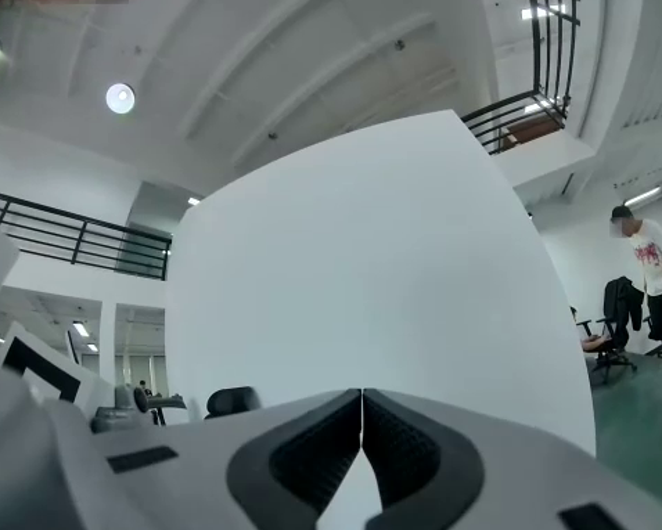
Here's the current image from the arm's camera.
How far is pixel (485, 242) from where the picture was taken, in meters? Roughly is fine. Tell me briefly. Looks like 0.5m.
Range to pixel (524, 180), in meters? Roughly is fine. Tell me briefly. Close to 1.5m.
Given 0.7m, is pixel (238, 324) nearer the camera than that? Nope
